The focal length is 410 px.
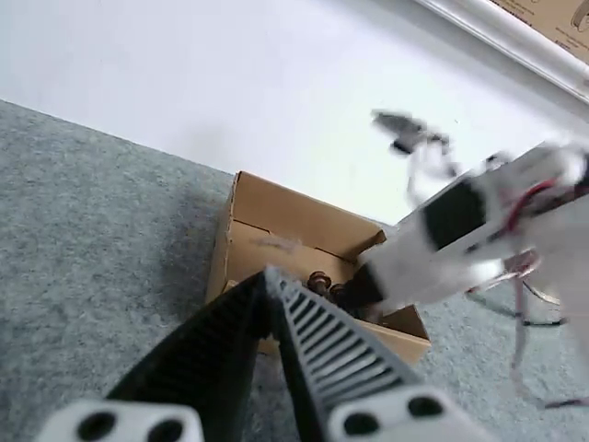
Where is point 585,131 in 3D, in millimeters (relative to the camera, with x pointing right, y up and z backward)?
(364, 111, -518)

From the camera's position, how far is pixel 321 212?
397 millimetres

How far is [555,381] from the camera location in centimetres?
41.1

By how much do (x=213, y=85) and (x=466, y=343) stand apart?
0.354m

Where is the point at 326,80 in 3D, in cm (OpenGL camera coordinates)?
(3.4, 14.7, -43.7)

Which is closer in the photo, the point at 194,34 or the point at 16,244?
the point at 16,244

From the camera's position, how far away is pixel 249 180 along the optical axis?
370 mm

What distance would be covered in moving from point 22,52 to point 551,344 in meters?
0.622

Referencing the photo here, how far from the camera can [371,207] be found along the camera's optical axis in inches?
21.10

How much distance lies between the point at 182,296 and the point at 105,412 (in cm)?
22.0

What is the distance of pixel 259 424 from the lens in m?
0.235

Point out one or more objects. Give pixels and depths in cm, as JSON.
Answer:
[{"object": "box", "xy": [277, 231], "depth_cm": 40.2}]

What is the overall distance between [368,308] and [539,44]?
0.327 meters

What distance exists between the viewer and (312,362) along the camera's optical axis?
9.3 centimetres

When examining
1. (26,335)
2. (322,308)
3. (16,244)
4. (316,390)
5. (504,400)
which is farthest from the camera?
(504,400)

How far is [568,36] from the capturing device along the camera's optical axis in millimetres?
438

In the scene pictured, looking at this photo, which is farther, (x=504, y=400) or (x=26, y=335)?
(x=504, y=400)

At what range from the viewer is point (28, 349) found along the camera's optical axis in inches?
8.40
